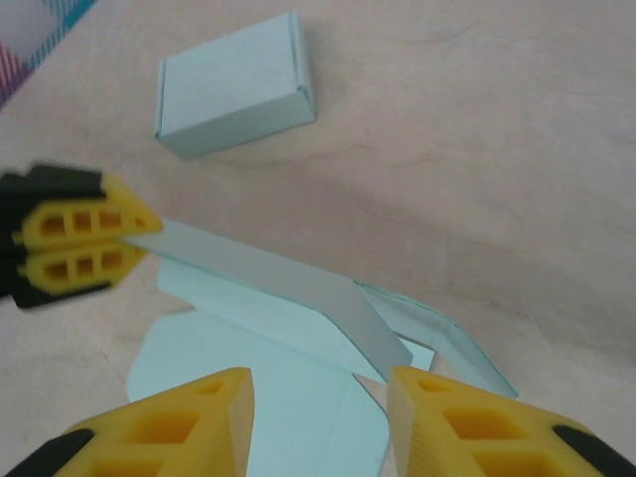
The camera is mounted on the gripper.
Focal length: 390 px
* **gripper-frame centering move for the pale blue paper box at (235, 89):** 0.076 meters left, then 0.038 meters up
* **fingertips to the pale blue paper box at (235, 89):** 0.330 meters
